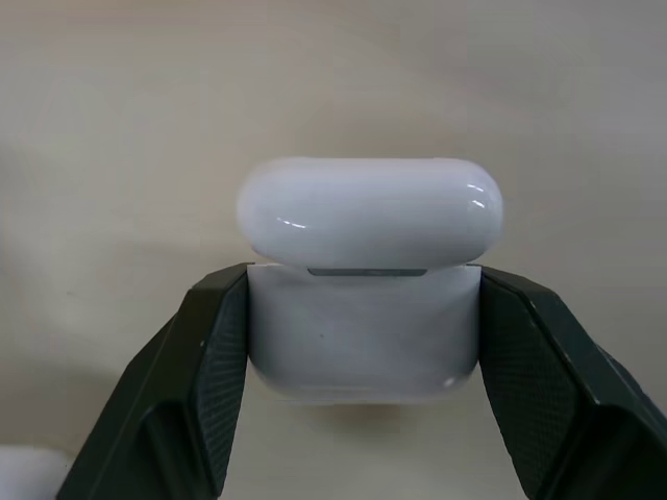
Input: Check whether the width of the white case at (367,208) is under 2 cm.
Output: No.
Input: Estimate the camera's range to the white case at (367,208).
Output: 7.1 cm from the camera.
